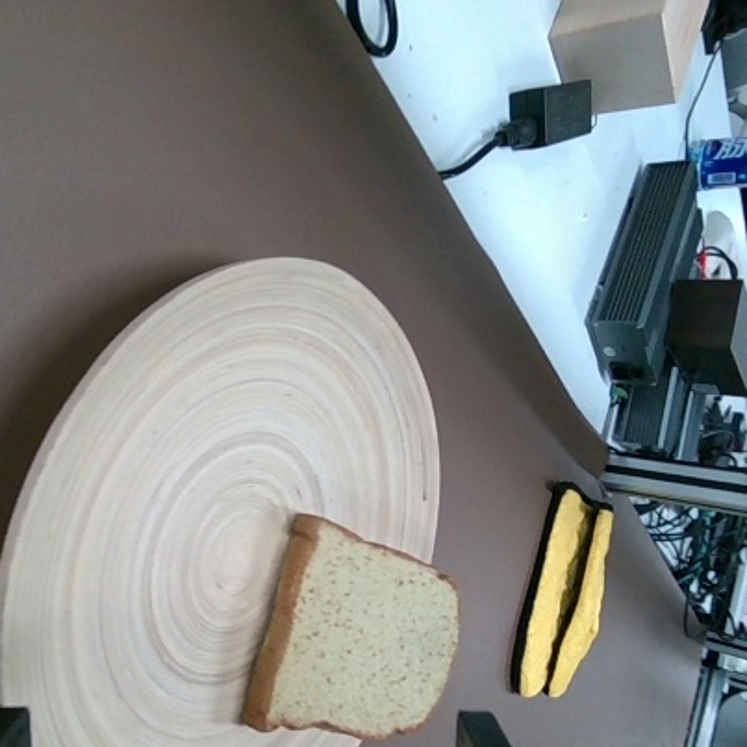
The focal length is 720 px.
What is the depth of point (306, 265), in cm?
34.4
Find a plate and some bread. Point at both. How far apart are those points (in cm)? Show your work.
Plate: at (262, 397), depth ~ 36.5 cm
Bread: at (362, 638), depth ~ 41.8 cm
Gap in the image plane ~ 14.7 cm
Depth gap = 41.8 - 36.5 = 5.3 cm
Distance = sqrt(gap in the image plane**2 + depth gap**2) = sqrt(14.7**2 + 5.3**2) = 15.6 cm
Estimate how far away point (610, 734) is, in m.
1.124
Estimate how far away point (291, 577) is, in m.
0.395
